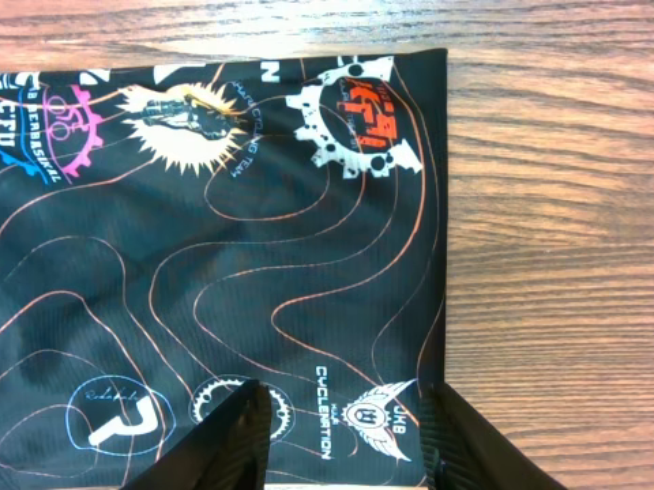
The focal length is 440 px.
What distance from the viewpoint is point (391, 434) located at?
19.5 cm

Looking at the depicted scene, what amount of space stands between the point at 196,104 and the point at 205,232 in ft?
0.155

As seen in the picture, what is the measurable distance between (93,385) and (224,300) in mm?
76

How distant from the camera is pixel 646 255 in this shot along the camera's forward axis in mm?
169

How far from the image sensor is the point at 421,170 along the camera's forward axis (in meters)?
0.160

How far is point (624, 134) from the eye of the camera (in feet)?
0.502

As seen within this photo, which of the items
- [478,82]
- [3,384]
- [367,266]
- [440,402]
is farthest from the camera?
[3,384]

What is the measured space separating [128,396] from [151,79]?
0.136 m

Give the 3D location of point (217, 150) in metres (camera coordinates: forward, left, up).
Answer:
(0.162, 0.040, 0.034)

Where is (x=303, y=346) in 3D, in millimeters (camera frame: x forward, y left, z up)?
(186, 10, -42)

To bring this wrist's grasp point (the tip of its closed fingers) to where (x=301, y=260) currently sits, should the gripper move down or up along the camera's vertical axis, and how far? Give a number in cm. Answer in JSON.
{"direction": "up", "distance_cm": 2.8}

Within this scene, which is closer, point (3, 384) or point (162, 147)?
point (162, 147)

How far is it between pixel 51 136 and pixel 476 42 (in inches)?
6.06

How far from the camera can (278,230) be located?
17.0cm

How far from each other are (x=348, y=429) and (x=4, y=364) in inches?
6.07

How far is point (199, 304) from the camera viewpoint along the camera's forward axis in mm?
183

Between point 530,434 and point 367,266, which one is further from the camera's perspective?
point 530,434

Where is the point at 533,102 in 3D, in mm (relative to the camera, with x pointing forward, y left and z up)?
(151, -72, 50)

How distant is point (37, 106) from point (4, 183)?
3.3 centimetres

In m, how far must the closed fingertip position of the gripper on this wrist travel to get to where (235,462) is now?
0.029

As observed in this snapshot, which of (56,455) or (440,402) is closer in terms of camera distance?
(440,402)

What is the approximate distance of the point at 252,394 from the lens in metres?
0.086

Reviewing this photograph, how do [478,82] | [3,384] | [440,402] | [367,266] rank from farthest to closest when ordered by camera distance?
1. [3,384]
2. [367,266]
3. [478,82]
4. [440,402]

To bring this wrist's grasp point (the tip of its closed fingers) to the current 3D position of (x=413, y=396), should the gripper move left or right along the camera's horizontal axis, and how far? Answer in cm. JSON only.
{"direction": "right", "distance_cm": 3.4}

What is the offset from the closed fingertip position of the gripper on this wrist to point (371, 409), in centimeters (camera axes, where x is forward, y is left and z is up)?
(9.7, -1.6, -3.7)

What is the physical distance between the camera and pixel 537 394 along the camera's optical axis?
19.6cm

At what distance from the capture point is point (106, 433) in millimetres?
208
